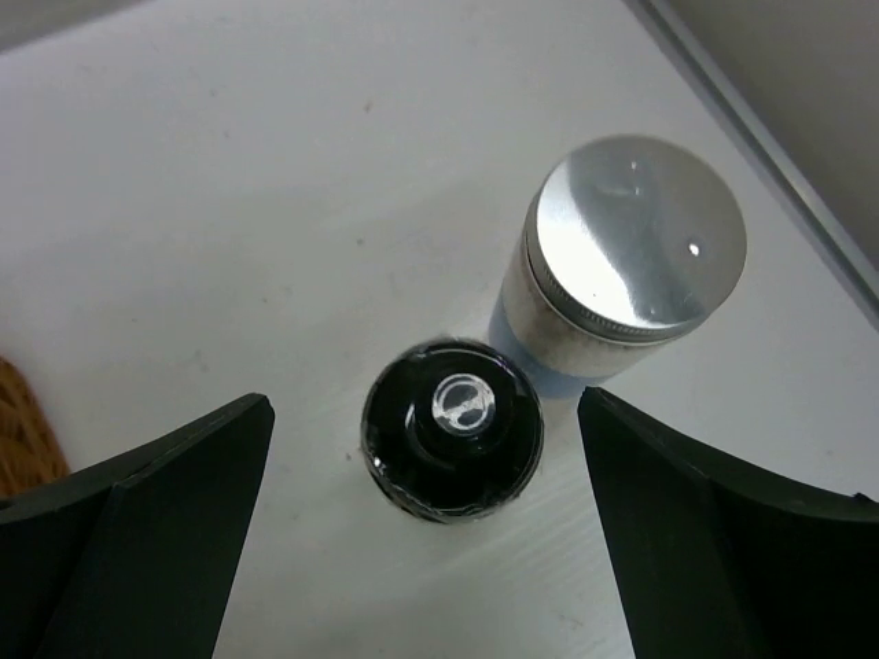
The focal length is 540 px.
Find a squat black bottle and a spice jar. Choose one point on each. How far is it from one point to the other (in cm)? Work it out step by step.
Squat black bottle: at (453, 422), depth ≈ 16.2 cm
Spice jar: at (629, 253), depth ≈ 14.2 cm
Gap in the image plane ≈ 6.6 cm
Depth gap = 16.2 − 14.2 = 2.0 cm
Distance = √(gap in the image plane² + depth gap²) = √(6.6² + 2.0²) = 6.9 cm
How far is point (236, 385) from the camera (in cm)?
28.1
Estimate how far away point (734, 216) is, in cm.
14.5
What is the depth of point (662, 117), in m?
0.334
